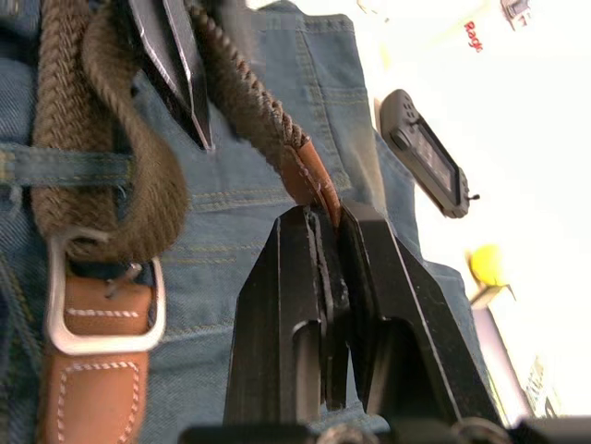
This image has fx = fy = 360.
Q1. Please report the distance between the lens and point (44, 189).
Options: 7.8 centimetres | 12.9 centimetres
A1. 12.9 centimetres

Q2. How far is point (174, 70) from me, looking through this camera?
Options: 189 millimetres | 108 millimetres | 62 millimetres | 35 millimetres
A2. 108 millimetres

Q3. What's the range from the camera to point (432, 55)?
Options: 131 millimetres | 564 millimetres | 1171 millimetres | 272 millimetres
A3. 564 millimetres

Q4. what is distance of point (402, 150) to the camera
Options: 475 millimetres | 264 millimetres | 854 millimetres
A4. 475 millimetres

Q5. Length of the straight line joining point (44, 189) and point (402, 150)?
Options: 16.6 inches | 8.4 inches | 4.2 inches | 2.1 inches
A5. 16.6 inches

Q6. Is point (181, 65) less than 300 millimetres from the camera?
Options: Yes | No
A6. Yes

